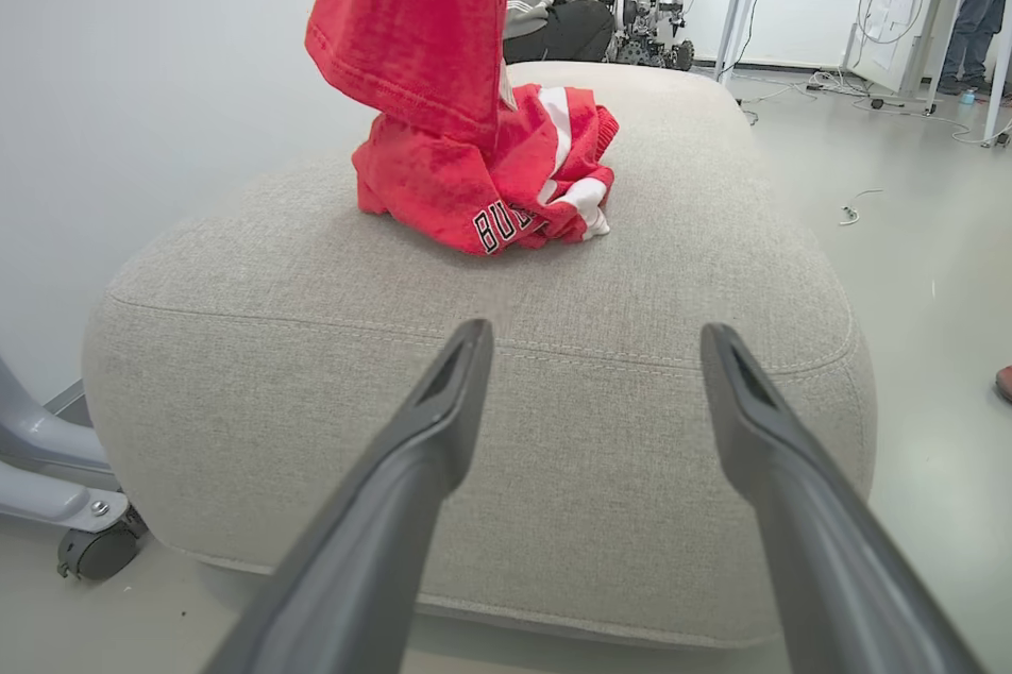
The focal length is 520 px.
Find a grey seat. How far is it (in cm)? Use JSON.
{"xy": [591, 454], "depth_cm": 28.9}
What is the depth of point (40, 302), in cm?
56.4
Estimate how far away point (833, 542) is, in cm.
6.0
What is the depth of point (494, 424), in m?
0.292
